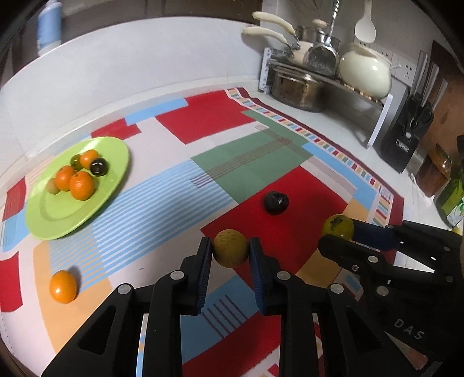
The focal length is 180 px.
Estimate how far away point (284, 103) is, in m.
0.47
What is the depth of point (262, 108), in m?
0.42
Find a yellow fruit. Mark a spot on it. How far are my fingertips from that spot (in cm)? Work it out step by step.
Where the fingertips would meet: pixel (229, 243), depth ≈ 13.1 cm
Yellow fruit: pixel (229, 244), depth ≈ 11.5 cm
Forward = object depth - fingertip depth = 11.5 - 13.1 = -1.6 cm
Right of the fingertips ≈ 0.0 cm
Down from the fingertips ≈ -0.4 cm
Distance = sqrt(forward^2 + right^2 + down^2) = sqrt((-1.6)^2 + 0.0^2 + (-0.4)^2) = 1.6 cm
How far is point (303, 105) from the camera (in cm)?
44.3
